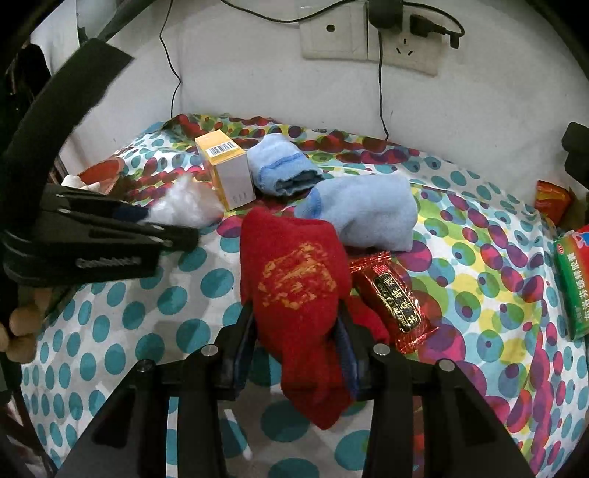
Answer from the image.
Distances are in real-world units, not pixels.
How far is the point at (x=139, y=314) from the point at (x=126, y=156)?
326 millimeters
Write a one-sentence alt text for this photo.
A black gripper reaches toward a red cloth item on a table with a colourful dotted covering, with other small items around it.
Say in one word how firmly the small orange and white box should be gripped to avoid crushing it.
Gently
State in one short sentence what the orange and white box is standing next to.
The orange and white box is next to a rolled-up light blue cloth.
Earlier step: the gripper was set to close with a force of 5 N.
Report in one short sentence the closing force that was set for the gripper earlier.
The gripper's closing force was set to 5 N.
